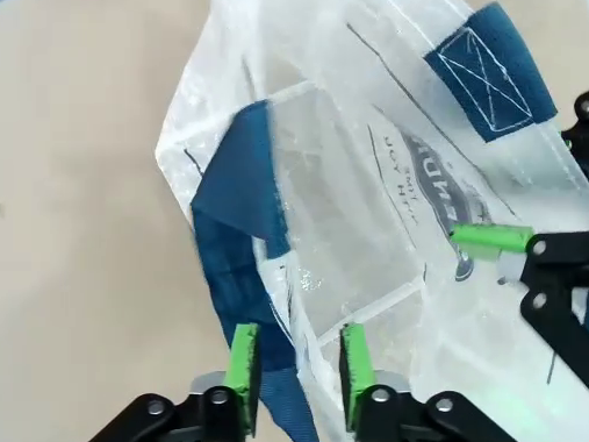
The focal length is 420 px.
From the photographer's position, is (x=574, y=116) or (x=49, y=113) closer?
(x=49, y=113)

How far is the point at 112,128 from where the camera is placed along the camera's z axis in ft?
1.120

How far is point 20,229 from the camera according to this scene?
32.1 centimetres

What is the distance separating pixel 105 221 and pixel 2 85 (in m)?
0.167

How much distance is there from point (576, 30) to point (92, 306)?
0.749 meters

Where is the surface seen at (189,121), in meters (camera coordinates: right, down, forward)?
(-0.091, -0.086, 0.348)

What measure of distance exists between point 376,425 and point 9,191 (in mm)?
365

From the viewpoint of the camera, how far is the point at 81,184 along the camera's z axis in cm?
33.7

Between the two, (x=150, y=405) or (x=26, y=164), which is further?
(x=26, y=164)

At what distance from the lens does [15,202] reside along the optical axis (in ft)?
1.046

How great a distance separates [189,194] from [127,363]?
16.7 centimetres

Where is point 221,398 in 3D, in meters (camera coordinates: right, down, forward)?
(-0.019, 0.045, 0.099)

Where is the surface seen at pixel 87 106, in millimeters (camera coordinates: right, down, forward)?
(-184, -102, 334)

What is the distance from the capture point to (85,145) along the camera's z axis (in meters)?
0.336

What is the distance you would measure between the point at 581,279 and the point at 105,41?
39.2 cm

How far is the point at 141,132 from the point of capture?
0.349 m

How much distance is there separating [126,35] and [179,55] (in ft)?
0.180

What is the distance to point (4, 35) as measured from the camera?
303 millimetres

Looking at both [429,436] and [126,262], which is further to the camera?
[126,262]

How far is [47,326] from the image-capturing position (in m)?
0.331

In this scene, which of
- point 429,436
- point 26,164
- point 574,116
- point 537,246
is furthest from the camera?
point 574,116

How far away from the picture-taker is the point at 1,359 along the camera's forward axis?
0.316 meters

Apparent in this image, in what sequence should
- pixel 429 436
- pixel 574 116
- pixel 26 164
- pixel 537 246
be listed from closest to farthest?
pixel 429 436
pixel 537 246
pixel 26 164
pixel 574 116
